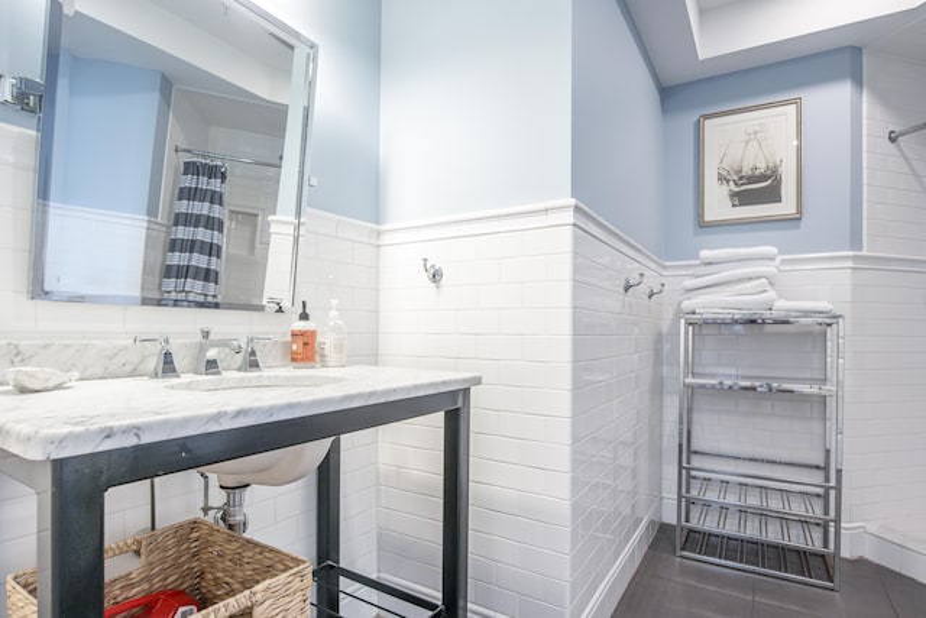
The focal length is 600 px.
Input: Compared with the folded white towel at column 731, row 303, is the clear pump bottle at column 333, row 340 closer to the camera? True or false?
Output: true
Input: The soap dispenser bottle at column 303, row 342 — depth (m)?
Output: 1.733 m
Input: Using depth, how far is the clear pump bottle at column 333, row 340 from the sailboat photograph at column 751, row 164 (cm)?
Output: 217.3 cm
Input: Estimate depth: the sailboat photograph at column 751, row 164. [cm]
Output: 284.4 cm
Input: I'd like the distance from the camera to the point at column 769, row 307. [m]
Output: 2.481 m
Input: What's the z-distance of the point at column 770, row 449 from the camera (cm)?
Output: 275.5 cm
